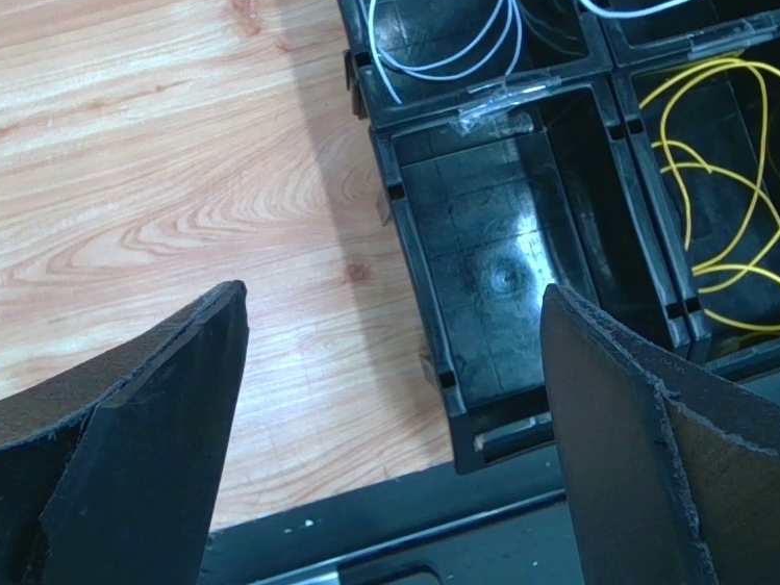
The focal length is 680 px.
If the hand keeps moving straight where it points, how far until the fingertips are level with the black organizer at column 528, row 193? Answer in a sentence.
In the gripper's forward direction, the gap from the tips to the black organizer at column 528, row 193 measures 18.5 cm.
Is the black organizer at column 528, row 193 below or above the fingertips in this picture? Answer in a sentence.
In the picture, the black organizer at column 528, row 193 is above the fingertips.
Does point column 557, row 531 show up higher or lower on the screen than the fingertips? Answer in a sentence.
Point column 557, row 531 is lower in the picture.
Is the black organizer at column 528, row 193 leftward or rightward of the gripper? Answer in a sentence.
Aligning the TCP with the black organizer at column 528, row 193 requires a shift to the right.
